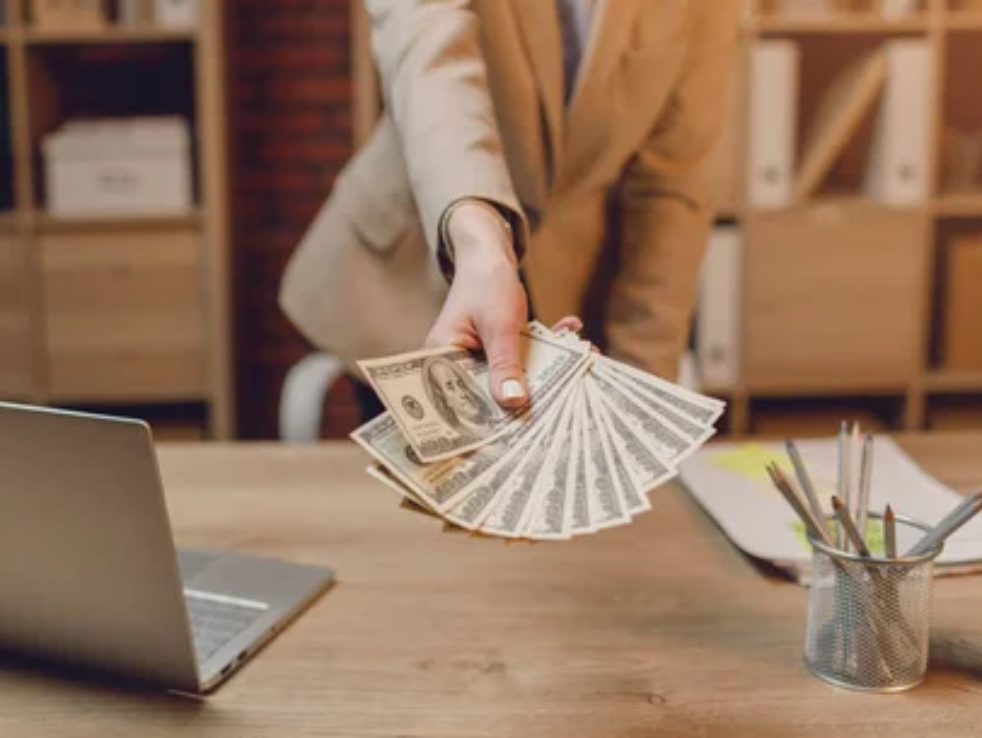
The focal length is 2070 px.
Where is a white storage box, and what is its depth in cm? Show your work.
Position in the image: (119, 168)
Endpoints: (47, 170), (189, 163)
Apparent size = √((189 − 47)² + (170 − 163)²) = 142 px
True size ≈ 23.5 cm
Distance from the camera = focal length × true size / apparent size = 2070 × 23.5 / 142 = 342.6 cm
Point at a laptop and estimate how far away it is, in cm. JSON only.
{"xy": [27, 535], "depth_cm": 156.3}
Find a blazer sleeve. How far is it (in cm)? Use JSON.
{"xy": [676, 177], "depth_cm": 222.9}
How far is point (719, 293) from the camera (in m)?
3.433
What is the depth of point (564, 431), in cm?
159.0
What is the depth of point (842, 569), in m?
1.556
